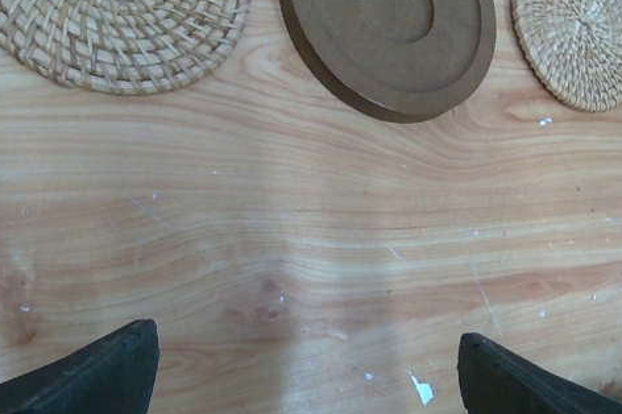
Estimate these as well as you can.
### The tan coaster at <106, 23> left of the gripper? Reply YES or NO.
YES

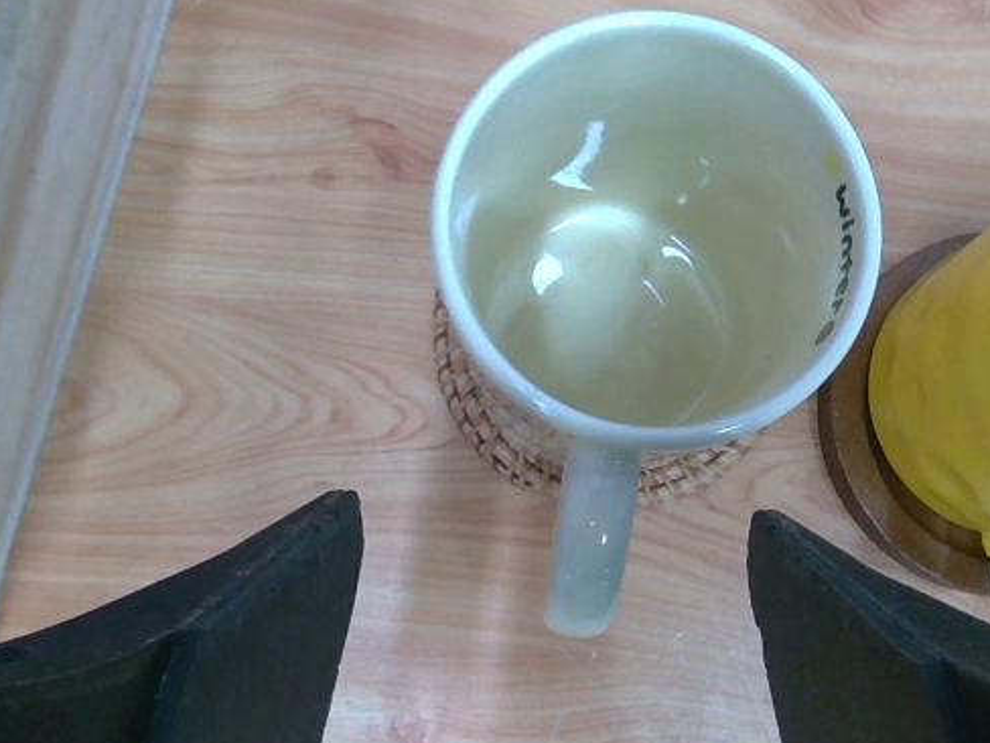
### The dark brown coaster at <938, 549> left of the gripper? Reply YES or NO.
NO

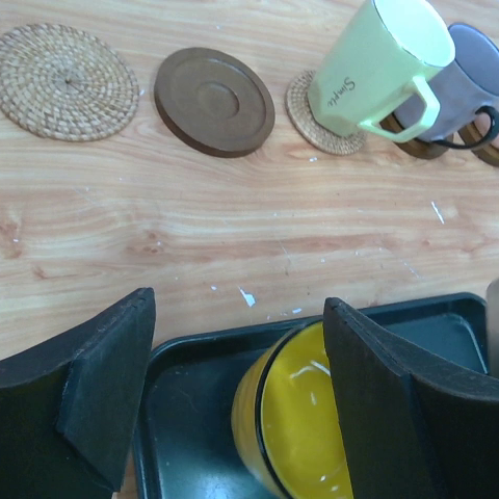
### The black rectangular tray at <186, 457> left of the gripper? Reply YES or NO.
YES

